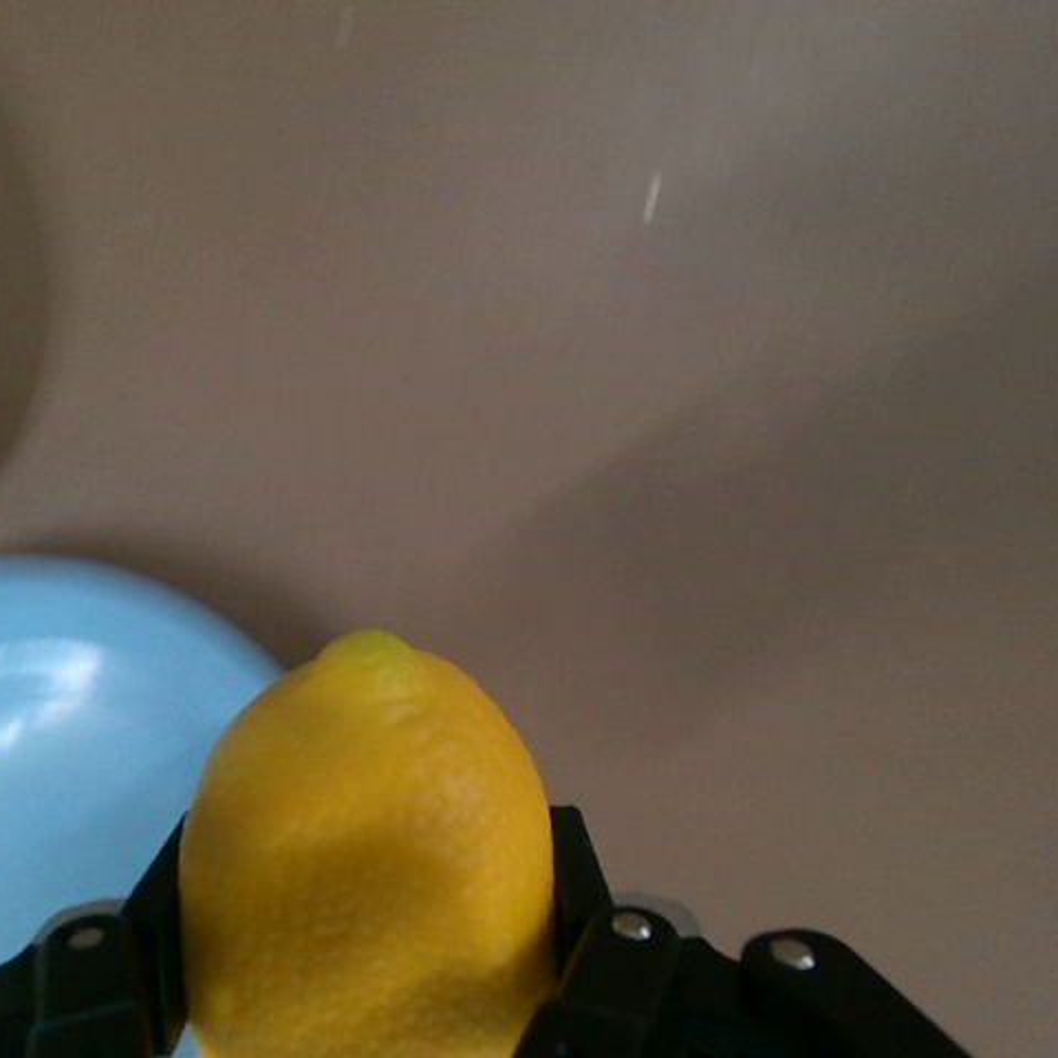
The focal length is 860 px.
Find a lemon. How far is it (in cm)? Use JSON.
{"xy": [366, 876], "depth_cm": 11.0}
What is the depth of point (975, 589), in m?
0.26
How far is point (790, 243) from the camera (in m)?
0.25
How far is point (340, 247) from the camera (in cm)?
24.8
